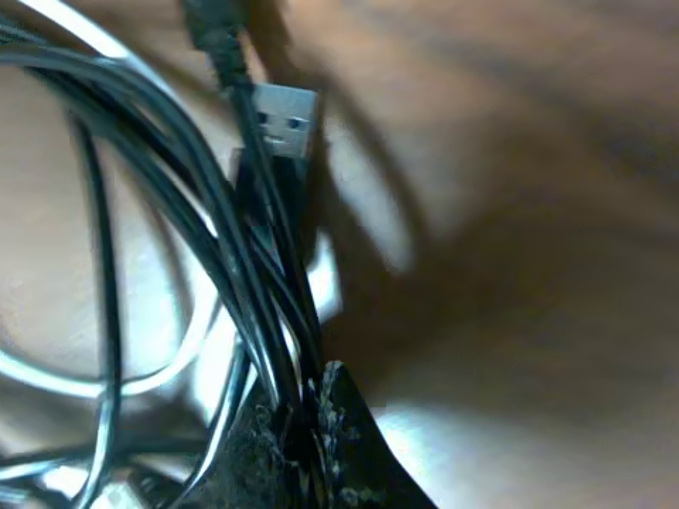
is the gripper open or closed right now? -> it looks closed, with its jaws pinched together around the cables.
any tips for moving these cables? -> hold the bundle together, don't yank
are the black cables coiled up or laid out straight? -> looped in a coil
For my depth test, please say which of point column 36, row 402 and the silver USB plug at column 285, row 120 is the farther object. -> Out of point column 36, row 402 and the silver USB plug at column 285, row 120, the one further from the camera is point column 36, row 402.
